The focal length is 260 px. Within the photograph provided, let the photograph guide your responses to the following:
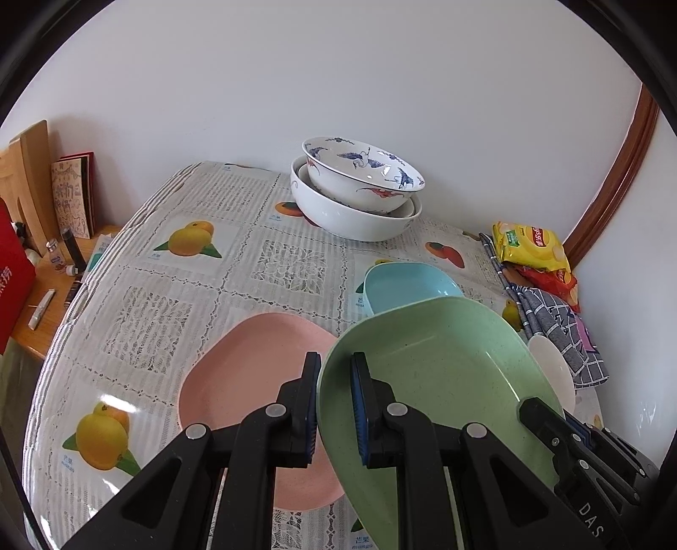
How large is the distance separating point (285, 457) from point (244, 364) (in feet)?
0.472

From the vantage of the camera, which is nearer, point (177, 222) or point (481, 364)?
point (481, 364)

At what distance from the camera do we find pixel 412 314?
14.4cm

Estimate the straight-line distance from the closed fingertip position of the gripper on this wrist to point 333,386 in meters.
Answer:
0.019

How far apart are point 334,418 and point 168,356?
0.165 metres

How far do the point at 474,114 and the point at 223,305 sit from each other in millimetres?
514

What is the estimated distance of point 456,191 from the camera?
46.6cm

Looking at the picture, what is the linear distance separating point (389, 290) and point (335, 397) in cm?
20.6

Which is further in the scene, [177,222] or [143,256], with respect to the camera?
[177,222]

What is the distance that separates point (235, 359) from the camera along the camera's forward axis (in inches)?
7.66

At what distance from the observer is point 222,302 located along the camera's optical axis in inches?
9.38

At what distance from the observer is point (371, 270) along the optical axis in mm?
279

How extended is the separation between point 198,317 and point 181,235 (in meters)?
0.126

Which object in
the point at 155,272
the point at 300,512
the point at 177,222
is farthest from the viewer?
the point at 177,222

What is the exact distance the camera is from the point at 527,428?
11.7 cm

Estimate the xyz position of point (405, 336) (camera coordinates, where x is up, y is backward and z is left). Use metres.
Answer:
(-0.024, -0.148, -0.042)

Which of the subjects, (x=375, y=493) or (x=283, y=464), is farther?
(x=375, y=493)

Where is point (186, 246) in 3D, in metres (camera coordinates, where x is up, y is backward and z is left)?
(0.057, -0.269, 0.174)

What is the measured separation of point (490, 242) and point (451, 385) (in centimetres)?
46.7

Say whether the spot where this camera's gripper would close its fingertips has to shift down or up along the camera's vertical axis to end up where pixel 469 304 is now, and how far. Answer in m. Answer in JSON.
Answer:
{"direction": "up", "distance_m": 0.028}

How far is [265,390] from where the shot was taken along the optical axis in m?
0.192

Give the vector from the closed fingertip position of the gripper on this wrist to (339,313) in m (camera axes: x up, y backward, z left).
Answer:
(0.015, -0.142, -0.006)

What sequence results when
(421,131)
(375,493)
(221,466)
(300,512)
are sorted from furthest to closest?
(421,131) > (300,512) > (375,493) > (221,466)

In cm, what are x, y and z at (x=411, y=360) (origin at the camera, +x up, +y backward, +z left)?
(-3.9, -14.6, -4.6)

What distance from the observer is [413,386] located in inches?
5.46

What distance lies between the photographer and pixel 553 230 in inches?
20.30

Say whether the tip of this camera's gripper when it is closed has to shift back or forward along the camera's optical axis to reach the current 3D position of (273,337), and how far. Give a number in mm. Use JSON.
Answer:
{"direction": "forward", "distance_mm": 86}
